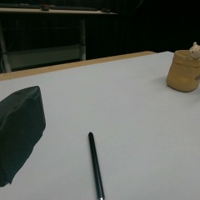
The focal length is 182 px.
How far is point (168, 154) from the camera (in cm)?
23.8
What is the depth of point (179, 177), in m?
0.206
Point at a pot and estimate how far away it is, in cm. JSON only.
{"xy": [185, 70], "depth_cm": 39.1}
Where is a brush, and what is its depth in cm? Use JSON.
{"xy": [94, 162], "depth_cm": 21.2}
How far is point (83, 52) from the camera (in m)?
1.988
